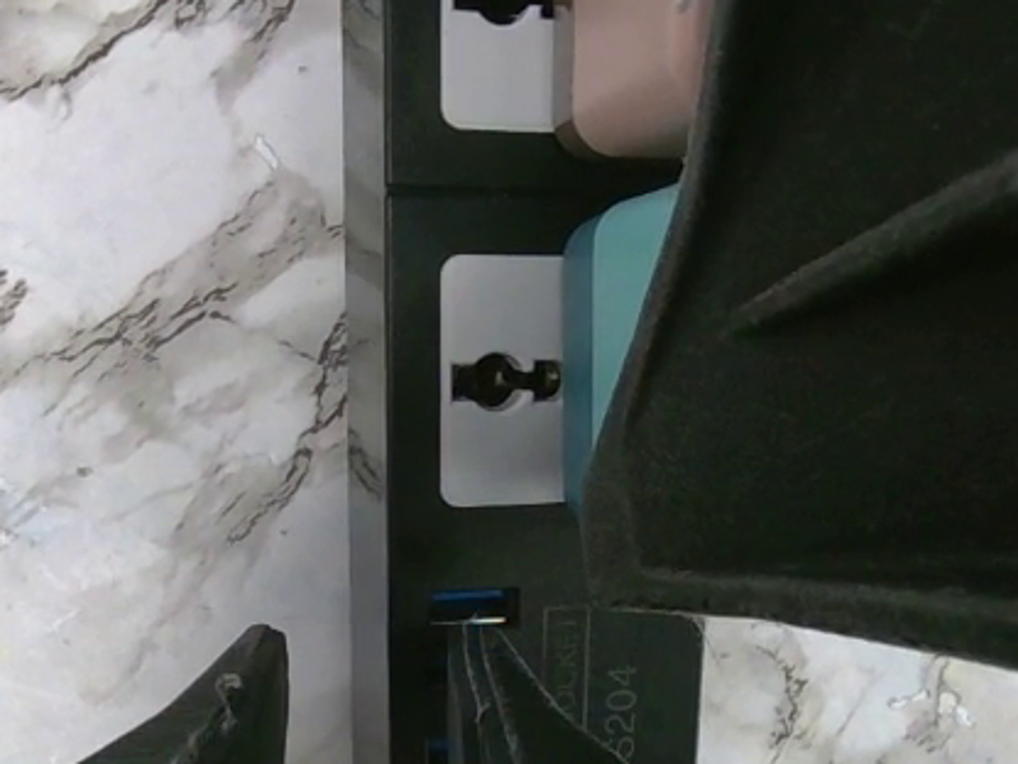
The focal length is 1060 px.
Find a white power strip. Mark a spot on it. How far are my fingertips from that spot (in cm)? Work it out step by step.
Where the fingertips would meet: pixel (372, 653), depth: about 14.9 cm
White power strip: pixel (495, 55), depth: about 13.9 cm
Forward = object depth - fingertip depth = 13.9 - 14.9 = -1.0 cm
Right of the fingertips: about 1.7 cm
Down from the fingertips: about -8.0 cm
Straight-line distance = sqrt(forward^2 + right^2 + down^2) = sqrt((-1.0)^2 + 1.7^2 + (-8.0)^2) = 8.2 cm
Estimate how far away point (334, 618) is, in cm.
18.9
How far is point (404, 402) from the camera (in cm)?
14.6
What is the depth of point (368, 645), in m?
0.163
